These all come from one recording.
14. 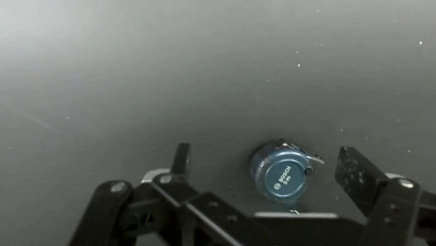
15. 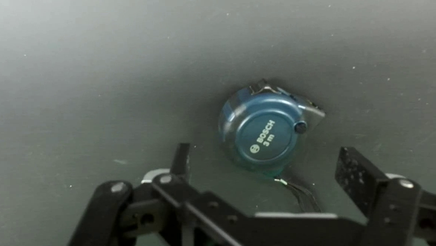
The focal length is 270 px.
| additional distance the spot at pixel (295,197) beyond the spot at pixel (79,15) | 7.1 centimetres |
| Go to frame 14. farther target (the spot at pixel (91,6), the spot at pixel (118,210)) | The spot at pixel (91,6) |
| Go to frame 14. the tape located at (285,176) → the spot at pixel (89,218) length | 21.2 centimetres |
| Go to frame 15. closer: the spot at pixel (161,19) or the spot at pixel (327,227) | The spot at pixel (327,227) |
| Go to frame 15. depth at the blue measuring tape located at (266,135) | 18.7 centimetres |
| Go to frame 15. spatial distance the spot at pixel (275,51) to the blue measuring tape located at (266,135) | 6.0 centimetres |
